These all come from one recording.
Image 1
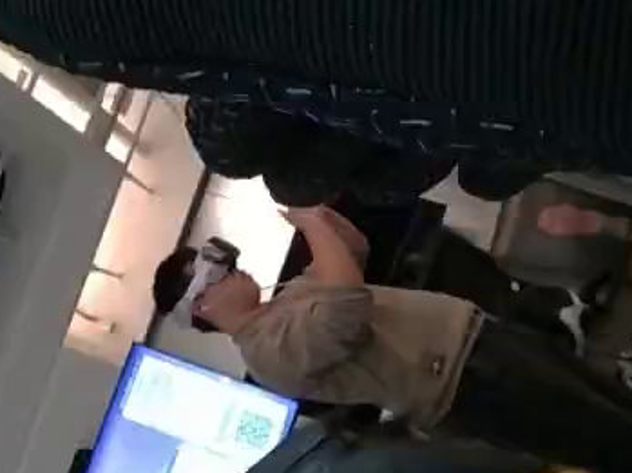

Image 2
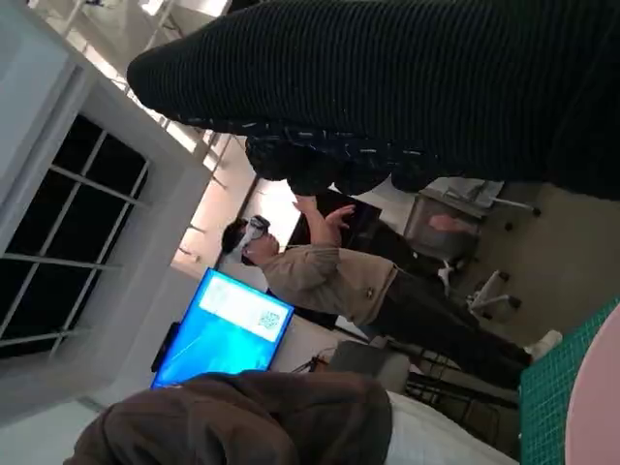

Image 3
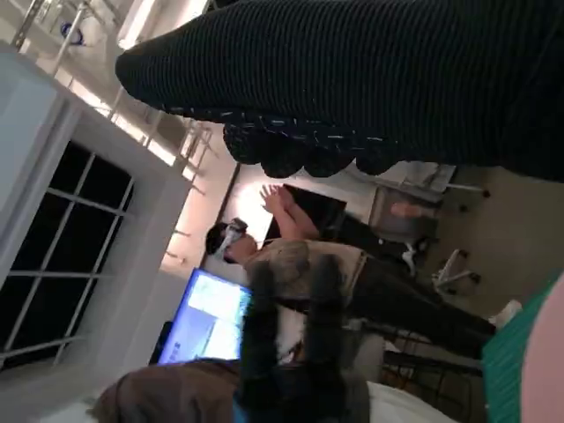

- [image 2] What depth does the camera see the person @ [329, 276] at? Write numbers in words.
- one hundred thirty-four centimetres
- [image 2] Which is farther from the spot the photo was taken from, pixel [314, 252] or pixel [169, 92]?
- pixel [314, 252]
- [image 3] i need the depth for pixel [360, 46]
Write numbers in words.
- seven centimetres
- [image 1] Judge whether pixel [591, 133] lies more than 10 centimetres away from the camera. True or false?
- false
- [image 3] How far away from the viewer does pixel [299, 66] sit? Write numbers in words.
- seven centimetres
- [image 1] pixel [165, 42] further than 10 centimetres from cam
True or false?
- false
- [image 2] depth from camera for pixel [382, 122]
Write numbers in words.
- seven centimetres
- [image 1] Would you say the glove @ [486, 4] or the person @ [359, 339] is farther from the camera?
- the person
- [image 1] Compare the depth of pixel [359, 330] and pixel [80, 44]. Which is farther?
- pixel [359, 330]
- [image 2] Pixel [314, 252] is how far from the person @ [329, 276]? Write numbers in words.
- eleven centimetres
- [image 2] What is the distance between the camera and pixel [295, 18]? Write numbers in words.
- eight centimetres
